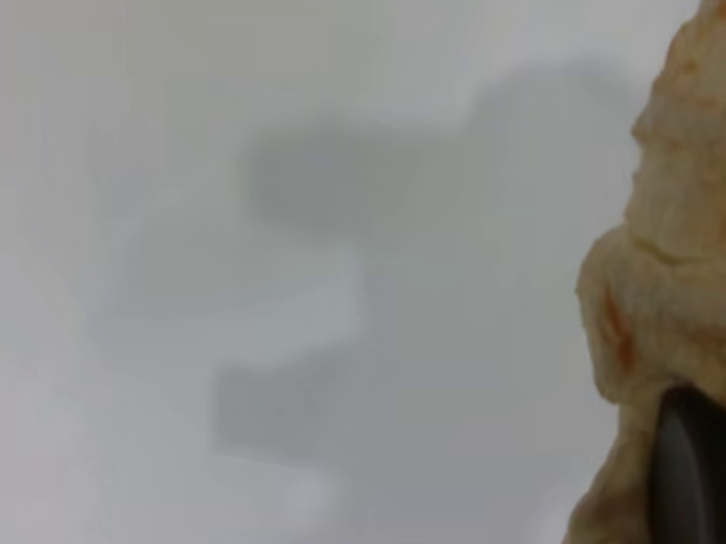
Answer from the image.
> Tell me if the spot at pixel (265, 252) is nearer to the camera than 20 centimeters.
No
